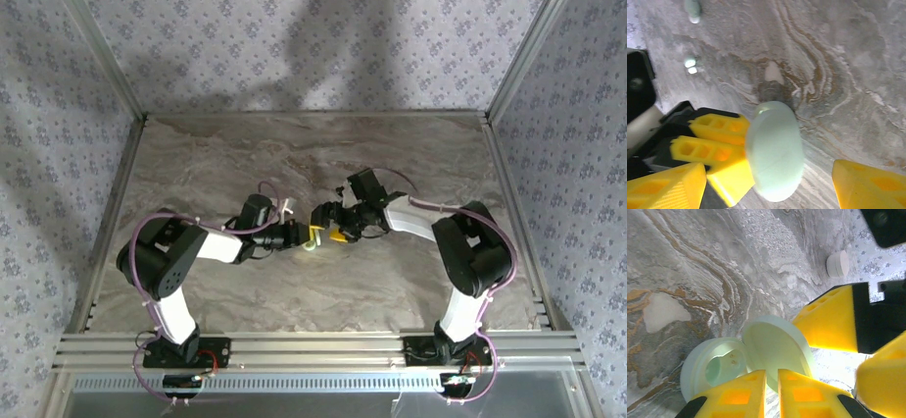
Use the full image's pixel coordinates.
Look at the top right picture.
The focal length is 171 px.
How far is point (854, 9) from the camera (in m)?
0.086
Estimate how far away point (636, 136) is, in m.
0.126
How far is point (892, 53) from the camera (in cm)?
7.9
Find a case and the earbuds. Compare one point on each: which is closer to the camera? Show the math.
Case: pixel (775, 150), depth ≈ 10.4 cm
Earbuds: pixel (690, 66), depth ≈ 25.0 cm
Comparison: 10.4 < 25.0
Closer to the camera: case
